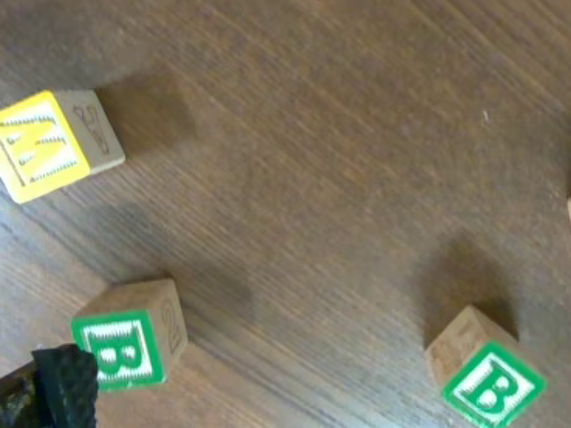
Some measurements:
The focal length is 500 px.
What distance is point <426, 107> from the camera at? About 7.5 inches
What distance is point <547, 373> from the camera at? About 8.3 inches
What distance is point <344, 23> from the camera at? About 7.3 inches
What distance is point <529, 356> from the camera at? About 8.3 inches
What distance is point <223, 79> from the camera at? About 7.7 inches
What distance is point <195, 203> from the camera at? About 8.3 inches
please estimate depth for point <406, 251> About 8.1 inches
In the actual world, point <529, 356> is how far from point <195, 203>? About 6.2 inches
